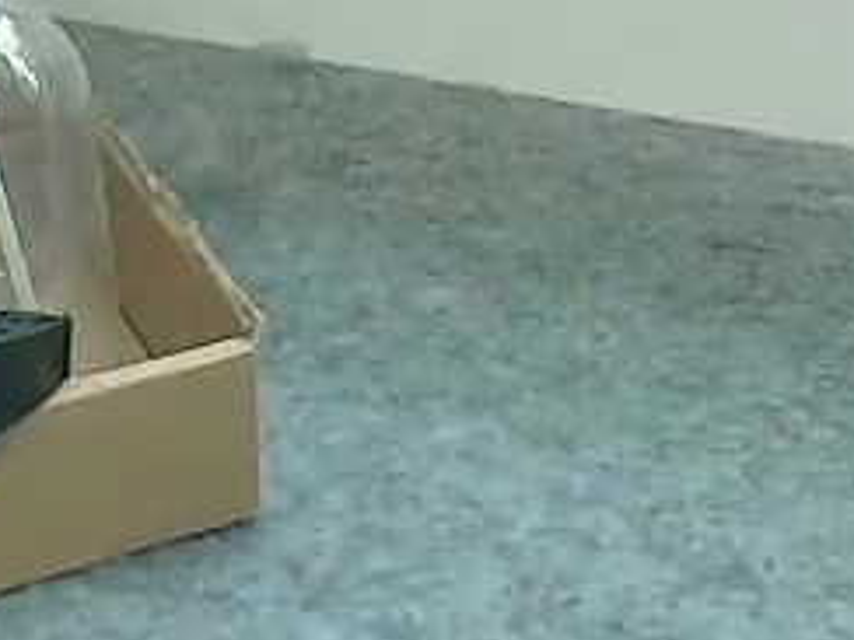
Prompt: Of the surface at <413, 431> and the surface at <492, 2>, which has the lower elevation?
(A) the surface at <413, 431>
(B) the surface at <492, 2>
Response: A

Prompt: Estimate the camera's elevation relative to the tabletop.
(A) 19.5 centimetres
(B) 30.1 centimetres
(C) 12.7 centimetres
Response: A

